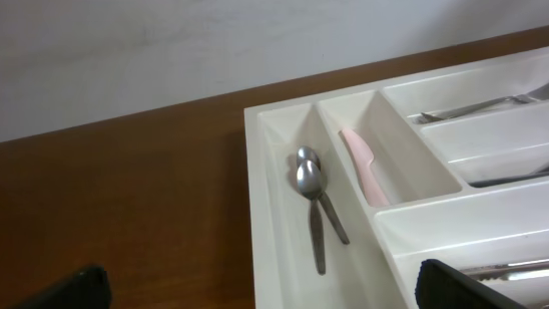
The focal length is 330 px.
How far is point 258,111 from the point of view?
422 mm

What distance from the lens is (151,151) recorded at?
1.600 ft

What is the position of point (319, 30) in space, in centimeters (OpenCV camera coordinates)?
(7.7, -21.6, 57.5)

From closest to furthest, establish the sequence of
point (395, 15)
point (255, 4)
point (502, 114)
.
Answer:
point (502, 114) → point (255, 4) → point (395, 15)

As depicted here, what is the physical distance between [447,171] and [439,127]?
0.075 m

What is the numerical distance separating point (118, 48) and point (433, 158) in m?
0.518

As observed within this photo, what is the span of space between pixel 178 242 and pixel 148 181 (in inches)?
5.13

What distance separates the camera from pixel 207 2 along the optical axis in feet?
1.740

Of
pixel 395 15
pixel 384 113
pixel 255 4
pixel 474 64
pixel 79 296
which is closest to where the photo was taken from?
pixel 79 296

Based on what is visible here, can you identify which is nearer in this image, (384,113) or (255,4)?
(384,113)

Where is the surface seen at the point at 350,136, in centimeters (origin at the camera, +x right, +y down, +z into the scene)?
(9.6, -2.2, 41.8)

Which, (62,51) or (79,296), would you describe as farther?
(62,51)

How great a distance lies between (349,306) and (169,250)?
0.182 metres

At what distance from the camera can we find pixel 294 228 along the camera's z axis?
1.047ft

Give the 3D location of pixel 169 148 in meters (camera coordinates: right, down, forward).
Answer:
(-0.158, -0.008, 0.487)

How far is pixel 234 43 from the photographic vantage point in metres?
0.570

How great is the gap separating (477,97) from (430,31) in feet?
0.721

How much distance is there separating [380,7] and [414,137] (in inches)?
13.04

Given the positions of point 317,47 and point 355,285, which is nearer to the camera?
point 355,285

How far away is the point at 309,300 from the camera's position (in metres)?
0.256

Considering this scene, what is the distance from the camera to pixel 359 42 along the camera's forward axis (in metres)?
0.594

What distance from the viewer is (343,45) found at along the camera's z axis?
1.949 feet

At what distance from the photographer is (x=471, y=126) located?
34.1cm
